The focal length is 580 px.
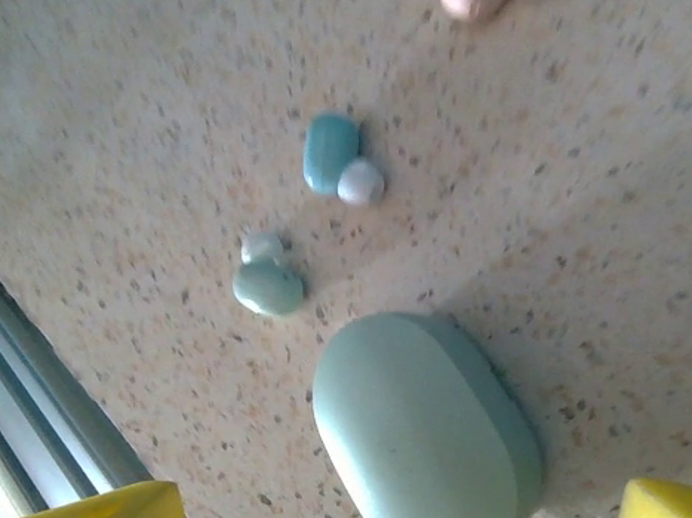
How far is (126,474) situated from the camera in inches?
8.53

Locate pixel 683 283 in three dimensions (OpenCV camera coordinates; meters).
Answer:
(0.069, 0.005, 0.113)

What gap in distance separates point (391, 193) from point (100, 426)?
15.6 cm

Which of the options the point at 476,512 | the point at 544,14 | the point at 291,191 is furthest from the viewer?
the point at 291,191

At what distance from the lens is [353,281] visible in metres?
0.162

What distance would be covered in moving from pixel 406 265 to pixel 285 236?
4.3 cm

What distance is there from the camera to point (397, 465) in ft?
0.402

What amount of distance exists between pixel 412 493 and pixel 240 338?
0.085 metres

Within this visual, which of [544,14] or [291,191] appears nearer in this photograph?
[544,14]

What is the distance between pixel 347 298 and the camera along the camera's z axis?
16.2cm

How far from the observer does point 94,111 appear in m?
0.240

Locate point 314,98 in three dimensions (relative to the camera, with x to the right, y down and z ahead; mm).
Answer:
(-9, -47, 174)

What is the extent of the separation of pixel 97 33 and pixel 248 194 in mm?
111

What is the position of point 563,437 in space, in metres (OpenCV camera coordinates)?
(0.049, 0.040, 0.125)

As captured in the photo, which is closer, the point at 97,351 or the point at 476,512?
the point at 476,512

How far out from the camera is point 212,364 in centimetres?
19.2

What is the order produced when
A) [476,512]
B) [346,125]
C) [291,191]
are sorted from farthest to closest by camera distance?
[291,191] > [346,125] > [476,512]

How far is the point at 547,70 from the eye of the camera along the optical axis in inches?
5.26

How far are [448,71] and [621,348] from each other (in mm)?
80

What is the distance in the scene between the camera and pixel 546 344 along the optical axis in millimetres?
129

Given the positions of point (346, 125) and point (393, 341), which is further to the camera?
point (346, 125)

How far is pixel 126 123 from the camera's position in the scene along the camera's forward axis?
0.227 metres

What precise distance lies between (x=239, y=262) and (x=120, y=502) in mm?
111
